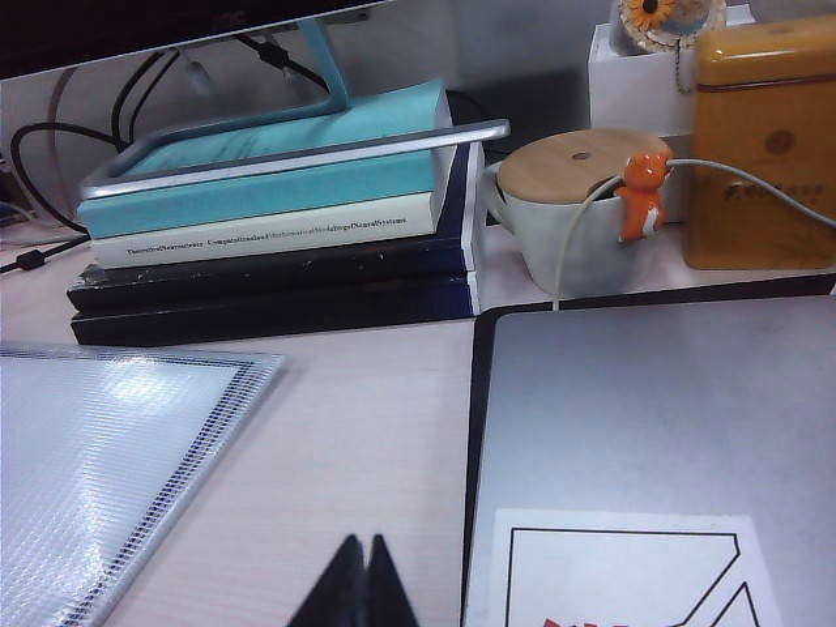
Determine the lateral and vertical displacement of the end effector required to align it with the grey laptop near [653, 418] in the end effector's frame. It's 4.1 inches right and 3.6 inches down in the gripper's frame.
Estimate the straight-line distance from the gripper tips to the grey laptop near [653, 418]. approx 7.6 inches
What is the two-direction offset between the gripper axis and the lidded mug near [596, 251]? To center the lidded mug near [596, 251] on the tool axis, the gripper moves 4.1 inches right and 2.8 inches down.
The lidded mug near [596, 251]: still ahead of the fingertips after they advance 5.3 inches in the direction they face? yes
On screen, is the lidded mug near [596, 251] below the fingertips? No.
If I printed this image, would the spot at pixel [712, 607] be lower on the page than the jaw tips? Yes.
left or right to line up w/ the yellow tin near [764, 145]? That's right.
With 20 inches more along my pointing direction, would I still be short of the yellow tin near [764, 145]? no
